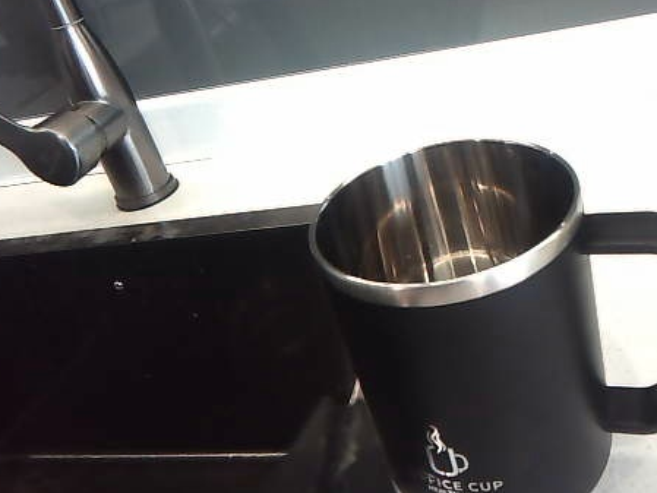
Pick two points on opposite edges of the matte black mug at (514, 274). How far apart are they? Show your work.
Physical size ≈ 12.1 cm
Endpoints: (467, 140), (591, 487)
Size in pixels = √((591 − 467)² + (487 − 140)²) = 368 px
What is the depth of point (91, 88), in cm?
47.8
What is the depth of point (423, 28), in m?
0.498
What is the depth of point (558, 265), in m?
0.177
